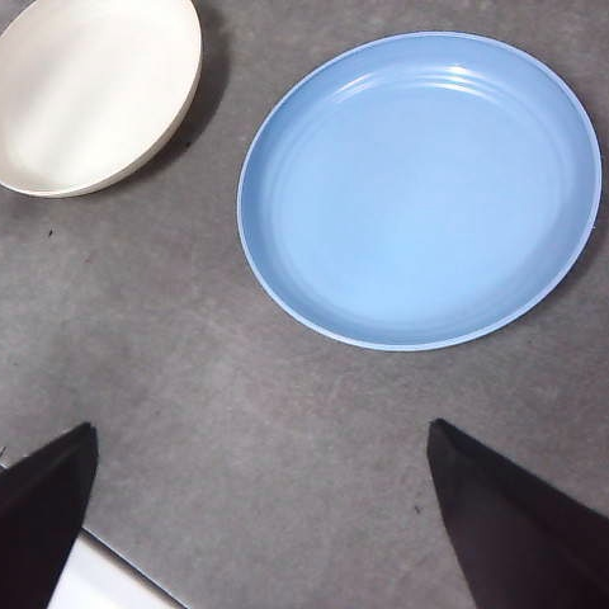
To fit around the blue plate seen at (421, 189), the fingers should spread 200 mm.
The range from the camera to the white plate seen at (86, 95) is 452 mm.
In the real scene, the blue plate seen at (421, 189) and the white plate seen at (86, 95) are separated by 274 mm, point to point.
Seen from the camera, the blue plate seen at (421, 189) lies at a depth of 345 mm.
